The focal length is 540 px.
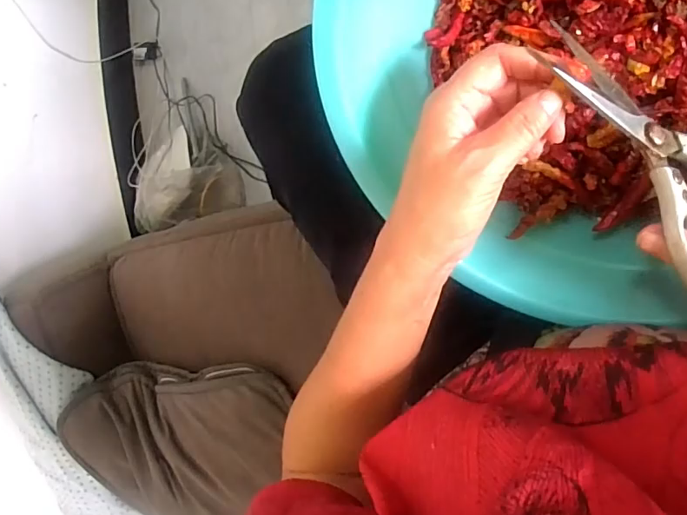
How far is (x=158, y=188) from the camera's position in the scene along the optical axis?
0.947 m

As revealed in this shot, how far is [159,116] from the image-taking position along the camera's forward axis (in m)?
1.097

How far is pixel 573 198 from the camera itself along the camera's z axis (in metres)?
0.346

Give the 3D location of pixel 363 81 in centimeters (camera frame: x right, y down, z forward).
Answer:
(0.7, -10.2, 30.2)

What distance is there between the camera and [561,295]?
0.332 m

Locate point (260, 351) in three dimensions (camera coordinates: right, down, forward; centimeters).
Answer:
(-10.1, 10.6, 61.6)

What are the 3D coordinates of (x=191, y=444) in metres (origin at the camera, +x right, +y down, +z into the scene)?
(-0.215, 0.234, 0.658)

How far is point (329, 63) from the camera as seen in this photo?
28.1 centimetres

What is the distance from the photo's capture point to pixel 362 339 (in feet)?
1.047

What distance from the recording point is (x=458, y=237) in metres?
0.267

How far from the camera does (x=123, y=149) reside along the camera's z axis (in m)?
1.135

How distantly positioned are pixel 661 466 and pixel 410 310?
0.528 feet

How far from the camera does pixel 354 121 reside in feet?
0.992
